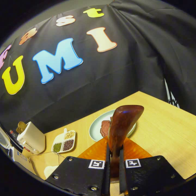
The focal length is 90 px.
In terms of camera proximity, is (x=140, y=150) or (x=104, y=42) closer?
(x=140, y=150)

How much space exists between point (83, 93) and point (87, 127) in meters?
0.28

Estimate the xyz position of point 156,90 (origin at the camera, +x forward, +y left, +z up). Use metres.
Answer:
(0.576, -0.457, 0.073)

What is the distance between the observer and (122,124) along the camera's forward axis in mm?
75

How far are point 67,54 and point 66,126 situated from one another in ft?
1.80

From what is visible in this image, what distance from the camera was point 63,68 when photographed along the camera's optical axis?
552 millimetres

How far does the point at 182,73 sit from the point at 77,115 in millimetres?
820

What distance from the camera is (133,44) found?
52.7 centimetres

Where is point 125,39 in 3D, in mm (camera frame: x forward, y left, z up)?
(526, -187, 526)

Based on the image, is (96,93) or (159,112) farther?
(96,93)

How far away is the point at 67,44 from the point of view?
1.702 feet

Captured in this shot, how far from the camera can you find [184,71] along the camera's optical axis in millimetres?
334

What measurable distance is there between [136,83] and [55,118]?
0.68 meters

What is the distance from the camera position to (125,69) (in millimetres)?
574

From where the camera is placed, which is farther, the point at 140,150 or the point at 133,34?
the point at 133,34

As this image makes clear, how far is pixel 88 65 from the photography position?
56.9cm

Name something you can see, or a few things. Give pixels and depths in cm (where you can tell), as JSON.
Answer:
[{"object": "reddish-brown wooden spoon", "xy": [120, 128], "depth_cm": 7.6}, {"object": "light green round plate", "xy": [96, 127], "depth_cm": 35.4}, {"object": "white toaster", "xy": [31, 137]}, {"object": "pale wooden table", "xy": [184, 141]}]

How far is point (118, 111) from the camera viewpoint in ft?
0.25
